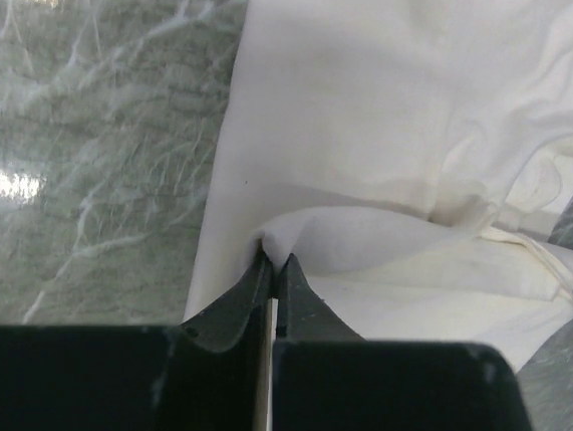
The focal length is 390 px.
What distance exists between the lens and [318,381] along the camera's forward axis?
31mm

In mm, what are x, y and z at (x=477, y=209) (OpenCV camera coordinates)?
(108, -3, 219)

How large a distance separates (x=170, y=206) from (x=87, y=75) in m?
0.060

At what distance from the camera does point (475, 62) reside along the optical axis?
19.3 cm

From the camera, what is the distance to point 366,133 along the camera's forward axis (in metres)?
0.187

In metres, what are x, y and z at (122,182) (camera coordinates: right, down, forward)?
(-0.067, -0.014, 0.162)

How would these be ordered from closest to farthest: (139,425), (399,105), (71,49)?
(139,425) < (71,49) < (399,105)

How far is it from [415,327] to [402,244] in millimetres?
68

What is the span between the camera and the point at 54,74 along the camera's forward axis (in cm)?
13.9

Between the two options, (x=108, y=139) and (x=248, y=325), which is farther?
(x=108, y=139)

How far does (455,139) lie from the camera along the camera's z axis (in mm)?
203

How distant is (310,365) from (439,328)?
240 mm

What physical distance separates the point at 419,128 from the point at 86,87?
14.8cm

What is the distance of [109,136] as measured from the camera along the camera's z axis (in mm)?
153

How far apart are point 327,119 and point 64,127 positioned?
107 millimetres

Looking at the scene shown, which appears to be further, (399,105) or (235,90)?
(399,105)

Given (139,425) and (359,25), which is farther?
(359,25)

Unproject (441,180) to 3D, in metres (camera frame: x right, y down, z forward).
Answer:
(0.083, -0.019, 0.209)

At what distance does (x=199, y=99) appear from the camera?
16.0cm

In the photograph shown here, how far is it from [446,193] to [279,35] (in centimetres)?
12.2

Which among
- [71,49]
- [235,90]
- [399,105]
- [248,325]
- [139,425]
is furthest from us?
[399,105]

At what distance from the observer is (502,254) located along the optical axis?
234 mm

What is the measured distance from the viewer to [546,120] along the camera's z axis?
21.9 centimetres
